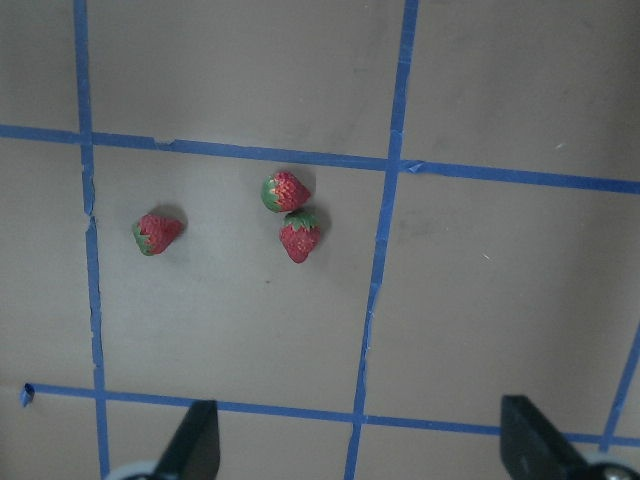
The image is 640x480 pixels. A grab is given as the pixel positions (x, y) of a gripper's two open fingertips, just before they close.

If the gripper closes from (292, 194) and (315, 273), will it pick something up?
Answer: No

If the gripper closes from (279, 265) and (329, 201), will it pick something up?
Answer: Yes

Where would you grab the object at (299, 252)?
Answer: [[272, 263], [327, 197]]

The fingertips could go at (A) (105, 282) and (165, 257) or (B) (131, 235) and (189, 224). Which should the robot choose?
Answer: B

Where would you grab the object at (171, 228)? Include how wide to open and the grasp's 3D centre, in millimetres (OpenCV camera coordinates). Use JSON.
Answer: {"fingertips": [[138, 203], [181, 253]], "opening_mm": 53, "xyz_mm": [-132, -10, 380]}

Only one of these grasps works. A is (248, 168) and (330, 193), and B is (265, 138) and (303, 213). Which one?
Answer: A

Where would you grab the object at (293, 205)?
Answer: [[260, 203], [309, 177]]

